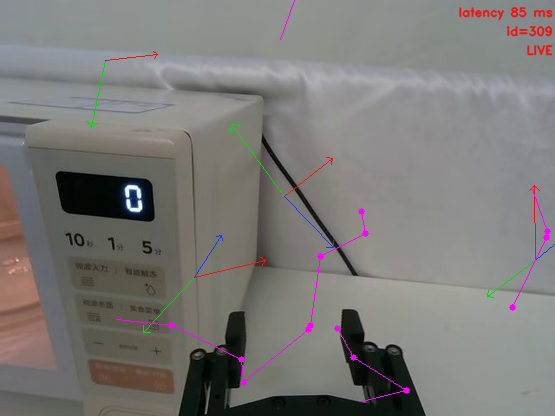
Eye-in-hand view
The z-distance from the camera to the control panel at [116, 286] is 20 centimeters.
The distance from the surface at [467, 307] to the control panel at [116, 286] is 46 centimeters.
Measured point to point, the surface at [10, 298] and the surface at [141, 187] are 28 centimeters apart.
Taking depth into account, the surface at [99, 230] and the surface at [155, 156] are 6 centimeters apart.
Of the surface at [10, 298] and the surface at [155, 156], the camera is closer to the surface at [155, 156].
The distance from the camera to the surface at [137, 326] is 21 centimeters.
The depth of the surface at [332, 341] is 40 centimeters.
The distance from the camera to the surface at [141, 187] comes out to 18 centimeters.
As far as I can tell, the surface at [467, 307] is 47 centimeters from the camera.
